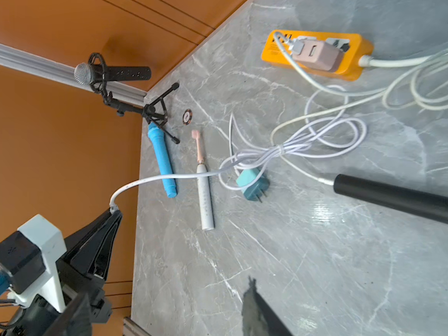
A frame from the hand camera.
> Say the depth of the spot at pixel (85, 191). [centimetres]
Looks like 78.3 centimetres.
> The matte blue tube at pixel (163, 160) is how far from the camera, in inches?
Depth: 27.7 inches.
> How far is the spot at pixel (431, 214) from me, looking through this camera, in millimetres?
Somewhere near 311 millimetres.
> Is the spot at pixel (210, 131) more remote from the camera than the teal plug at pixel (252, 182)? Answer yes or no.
yes
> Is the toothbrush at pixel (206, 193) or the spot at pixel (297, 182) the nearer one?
The spot at pixel (297, 182) is closer.
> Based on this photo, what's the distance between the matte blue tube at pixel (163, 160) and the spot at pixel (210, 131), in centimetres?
About 17.6 centimetres apart.
